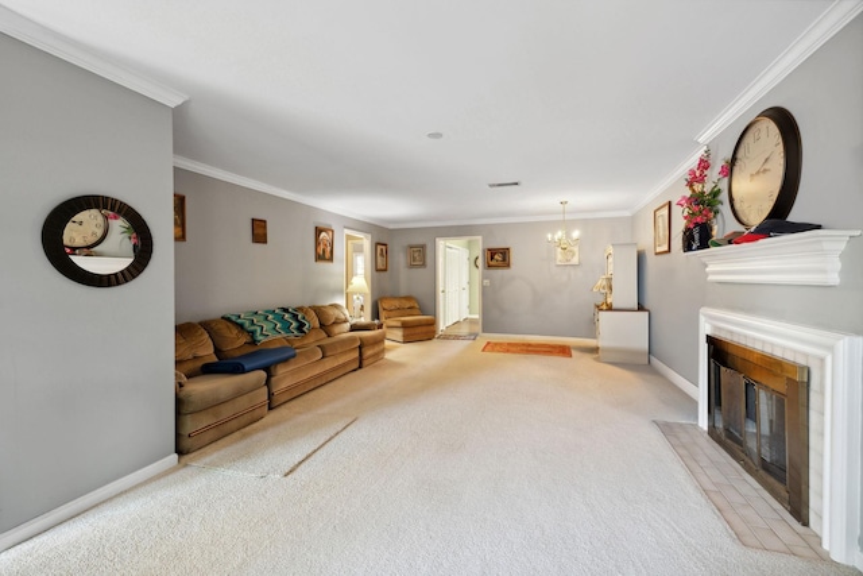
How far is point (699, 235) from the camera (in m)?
2.930
